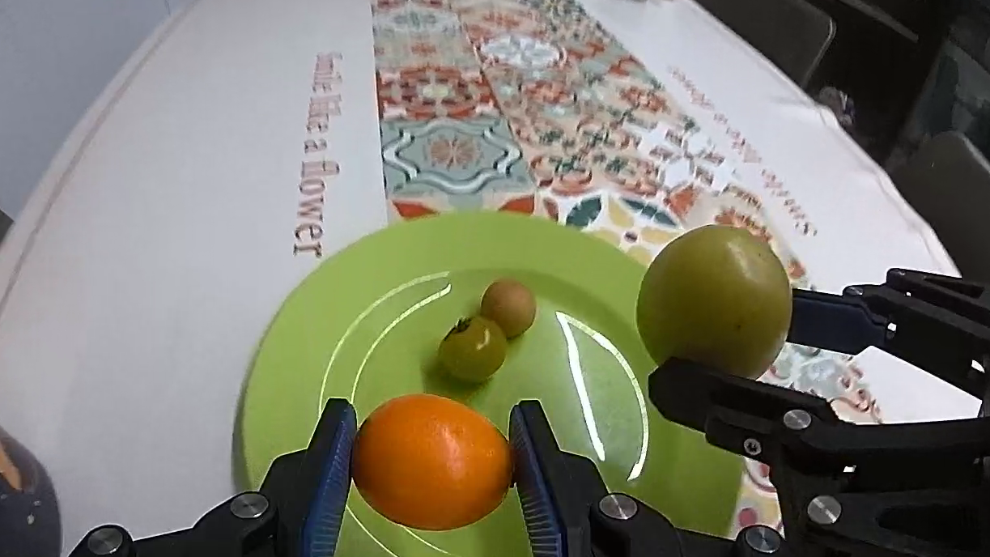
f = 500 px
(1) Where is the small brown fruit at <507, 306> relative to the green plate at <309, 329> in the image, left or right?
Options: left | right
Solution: right
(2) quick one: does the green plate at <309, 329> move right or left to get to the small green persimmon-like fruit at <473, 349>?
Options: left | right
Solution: right
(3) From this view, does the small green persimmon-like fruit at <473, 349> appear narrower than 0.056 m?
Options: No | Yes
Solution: Yes
